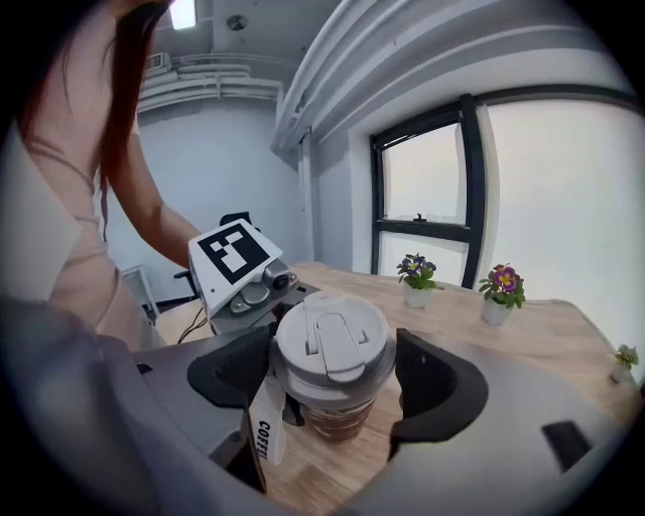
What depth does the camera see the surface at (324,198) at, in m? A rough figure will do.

1.77 m.

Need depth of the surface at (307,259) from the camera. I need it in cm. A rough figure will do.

202 cm.

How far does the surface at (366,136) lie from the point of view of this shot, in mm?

1204 mm.

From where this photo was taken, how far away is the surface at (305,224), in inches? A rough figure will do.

73 in.

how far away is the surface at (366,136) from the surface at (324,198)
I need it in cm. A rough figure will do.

83 cm.

